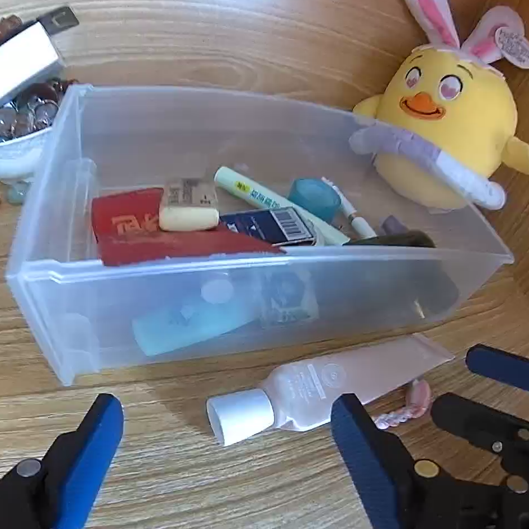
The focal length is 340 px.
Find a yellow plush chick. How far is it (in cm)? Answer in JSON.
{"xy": [451, 117], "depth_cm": 21.5}
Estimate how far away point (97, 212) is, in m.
0.15
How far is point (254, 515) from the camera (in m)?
0.13
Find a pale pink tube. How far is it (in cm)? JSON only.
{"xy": [328, 385], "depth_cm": 15.1}
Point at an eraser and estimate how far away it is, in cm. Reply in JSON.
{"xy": [188, 206], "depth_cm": 13.1}
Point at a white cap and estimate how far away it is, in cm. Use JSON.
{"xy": [240, 417], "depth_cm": 13.2}
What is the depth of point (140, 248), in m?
0.10
